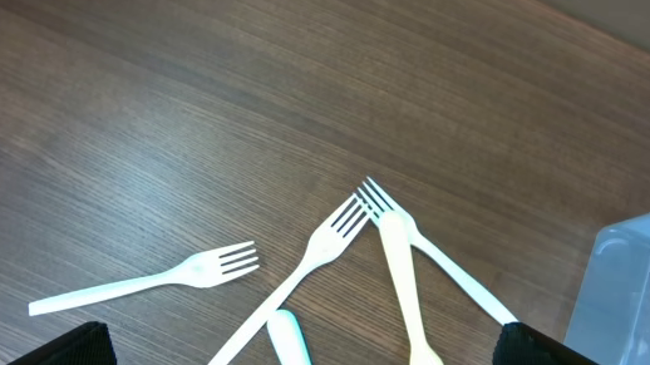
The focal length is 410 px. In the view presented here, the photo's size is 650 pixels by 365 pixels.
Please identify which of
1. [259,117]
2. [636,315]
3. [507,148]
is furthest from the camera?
[507,148]

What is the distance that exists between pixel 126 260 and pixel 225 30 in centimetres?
22.1

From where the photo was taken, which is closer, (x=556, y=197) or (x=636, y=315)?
(x=636, y=315)

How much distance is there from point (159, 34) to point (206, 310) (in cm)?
24.7

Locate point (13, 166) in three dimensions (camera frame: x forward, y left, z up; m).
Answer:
(0.310, 0.247, 0.013)

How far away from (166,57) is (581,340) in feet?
1.355

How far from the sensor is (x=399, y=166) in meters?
0.355

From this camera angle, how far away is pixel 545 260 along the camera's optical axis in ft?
1.135

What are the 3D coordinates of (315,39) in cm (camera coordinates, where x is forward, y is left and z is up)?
(38.6, 0.9, 13.4)

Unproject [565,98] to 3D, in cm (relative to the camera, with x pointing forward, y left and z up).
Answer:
(40.2, -23.1, 8.1)

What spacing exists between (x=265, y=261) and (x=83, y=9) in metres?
0.283

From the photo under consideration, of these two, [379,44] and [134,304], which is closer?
[134,304]

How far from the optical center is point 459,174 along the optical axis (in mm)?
360

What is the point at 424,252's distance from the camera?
1.085 feet

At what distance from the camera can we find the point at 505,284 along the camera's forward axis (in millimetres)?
335

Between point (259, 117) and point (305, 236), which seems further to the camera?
point (259, 117)

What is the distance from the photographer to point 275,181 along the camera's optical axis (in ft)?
1.103

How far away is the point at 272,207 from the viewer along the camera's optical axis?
329mm

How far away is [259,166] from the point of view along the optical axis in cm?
33.8

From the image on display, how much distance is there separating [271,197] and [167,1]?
0.699ft

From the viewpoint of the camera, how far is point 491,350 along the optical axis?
316 mm

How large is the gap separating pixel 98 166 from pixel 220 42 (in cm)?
15.3

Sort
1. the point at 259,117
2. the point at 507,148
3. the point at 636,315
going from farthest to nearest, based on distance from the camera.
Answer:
the point at 507,148
the point at 259,117
the point at 636,315
